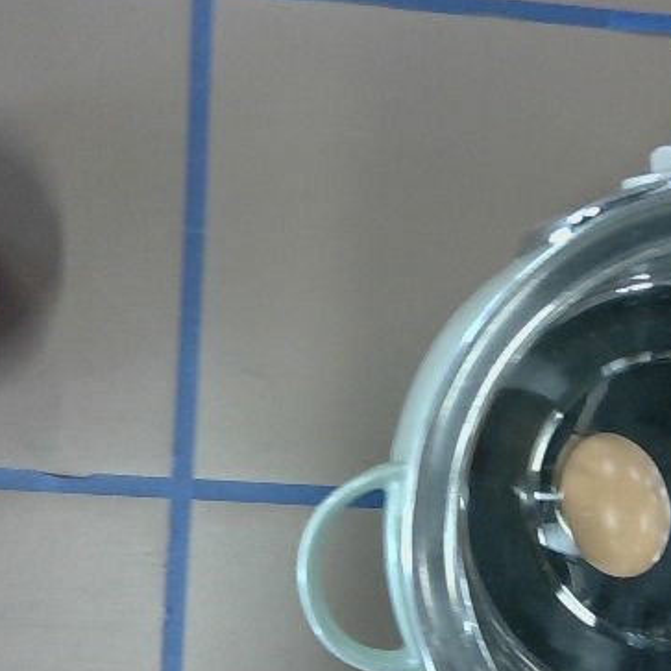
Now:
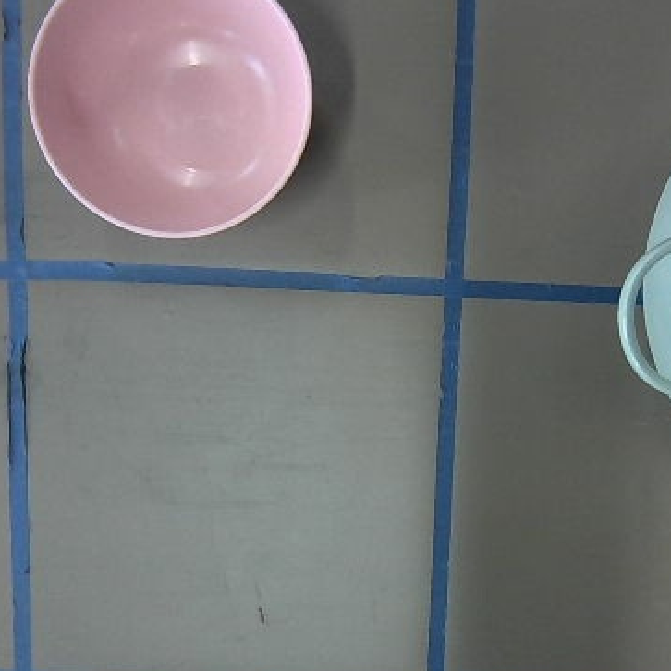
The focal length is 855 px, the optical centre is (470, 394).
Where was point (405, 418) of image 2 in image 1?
[119, 643]
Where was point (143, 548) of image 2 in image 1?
out of view
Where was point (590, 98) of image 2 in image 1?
[341, 273]
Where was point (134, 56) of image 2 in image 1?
out of view
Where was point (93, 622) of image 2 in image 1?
out of view
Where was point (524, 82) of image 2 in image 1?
[263, 253]
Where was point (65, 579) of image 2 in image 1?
out of view
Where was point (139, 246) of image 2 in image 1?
out of view
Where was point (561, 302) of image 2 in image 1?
[308, 505]
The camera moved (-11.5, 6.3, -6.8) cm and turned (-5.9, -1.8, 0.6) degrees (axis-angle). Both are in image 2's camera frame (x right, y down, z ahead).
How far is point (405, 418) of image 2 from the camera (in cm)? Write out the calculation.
In image 1: (119, 643)
Lens distortion: small
Without the rotation = (119, 643) rotated by (5.9, 1.8, -0.6) degrees = (160, 551)
Shift in x = 160 - 405 = -245 px
Pixels from centre = 160 - 470 = -310 px
Depth = (focal length × move right - pixels from centre × move ahead) / shift = (855 × (-11.5) - (-310) × (-6.8)) / (-245) = (-9832.5 - 2108) / (-245) = -11940.5 / (-245) = 48.7 cm
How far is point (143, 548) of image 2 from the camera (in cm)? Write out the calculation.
In image 1: out of view, so can't triangulate
Depth ≈ 49.0 cm
